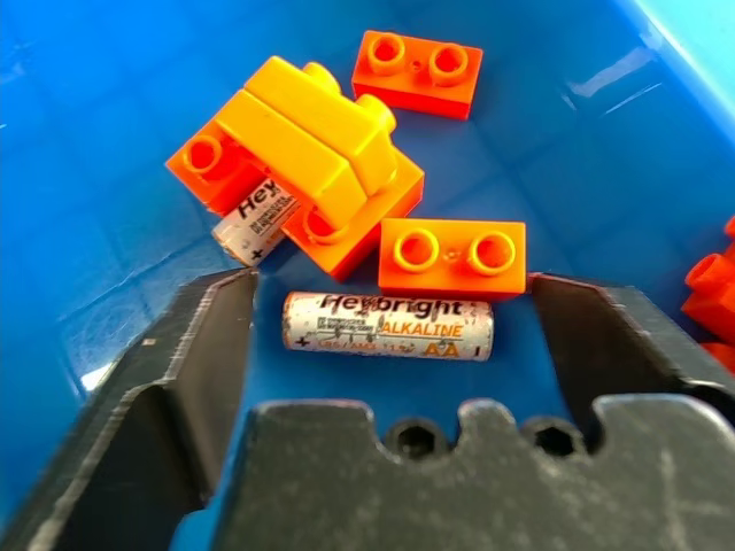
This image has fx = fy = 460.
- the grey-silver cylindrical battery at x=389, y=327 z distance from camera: 10.1 cm.
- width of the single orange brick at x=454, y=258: 1.7 cm.
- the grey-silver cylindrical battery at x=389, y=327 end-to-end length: 4.8 cm.
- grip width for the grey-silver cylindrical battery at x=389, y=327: 1.3 cm.
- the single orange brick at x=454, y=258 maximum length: 3.1 cm.
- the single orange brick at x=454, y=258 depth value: 9.7 cm.
